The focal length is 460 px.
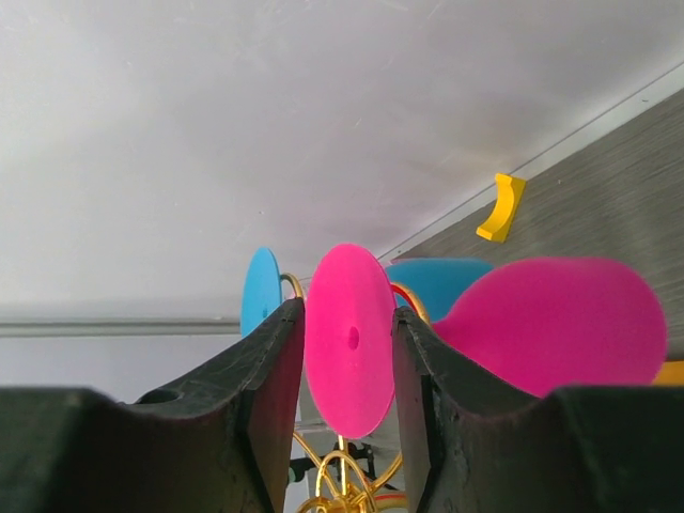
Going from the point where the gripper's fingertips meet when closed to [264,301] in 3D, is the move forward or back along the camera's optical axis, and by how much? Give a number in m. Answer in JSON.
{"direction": "forward", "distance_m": 0.125}

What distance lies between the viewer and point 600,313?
206mm

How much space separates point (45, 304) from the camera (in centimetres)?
75.8

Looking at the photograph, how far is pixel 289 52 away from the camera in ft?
1.121

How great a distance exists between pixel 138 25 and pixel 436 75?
226 millimetres

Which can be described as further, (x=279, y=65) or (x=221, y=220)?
(x=221, y=220)

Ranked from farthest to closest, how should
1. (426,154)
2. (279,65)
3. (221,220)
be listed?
1. (221,220)
2. (426,154)
3. (279,65)

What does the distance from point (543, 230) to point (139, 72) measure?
0.413 meters

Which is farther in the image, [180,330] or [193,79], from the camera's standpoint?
[180,330]

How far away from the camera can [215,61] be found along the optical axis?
341mm

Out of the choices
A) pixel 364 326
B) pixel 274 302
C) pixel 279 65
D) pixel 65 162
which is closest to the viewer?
pixel 364 326

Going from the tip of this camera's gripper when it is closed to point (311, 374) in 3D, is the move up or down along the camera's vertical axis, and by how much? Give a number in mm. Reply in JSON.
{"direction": "down", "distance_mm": 33}

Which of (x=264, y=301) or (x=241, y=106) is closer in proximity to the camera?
(x=264, y=301)

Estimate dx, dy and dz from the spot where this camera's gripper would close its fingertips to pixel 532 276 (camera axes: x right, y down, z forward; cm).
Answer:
(8.9, -0.8, 6.5)

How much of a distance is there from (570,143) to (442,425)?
0.496m

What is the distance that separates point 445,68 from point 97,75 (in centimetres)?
26.6

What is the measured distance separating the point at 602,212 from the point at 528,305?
29.8 cm

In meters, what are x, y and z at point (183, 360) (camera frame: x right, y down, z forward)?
(-0.319, 0.210, 0.937)

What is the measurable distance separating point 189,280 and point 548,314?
2.105ft

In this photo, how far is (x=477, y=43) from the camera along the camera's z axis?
35.5 centimetres

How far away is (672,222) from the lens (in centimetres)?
38.8

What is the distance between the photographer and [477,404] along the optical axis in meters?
0.069

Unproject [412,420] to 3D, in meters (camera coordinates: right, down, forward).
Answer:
(0.014, 0.033, 0.092)

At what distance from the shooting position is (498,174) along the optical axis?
526mm

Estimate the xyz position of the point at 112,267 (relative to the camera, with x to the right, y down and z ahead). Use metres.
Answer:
(-0.327, 0.016, 0.667)

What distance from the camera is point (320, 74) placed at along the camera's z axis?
1.198 ft

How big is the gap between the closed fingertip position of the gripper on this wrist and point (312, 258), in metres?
0.588
